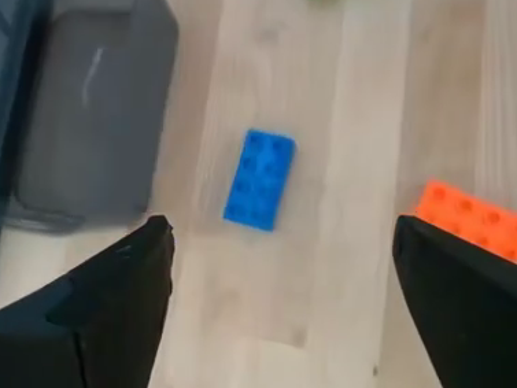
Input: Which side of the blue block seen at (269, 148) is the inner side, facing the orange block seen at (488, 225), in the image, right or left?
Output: Right
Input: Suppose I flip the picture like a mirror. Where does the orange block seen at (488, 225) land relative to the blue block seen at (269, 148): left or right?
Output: Left
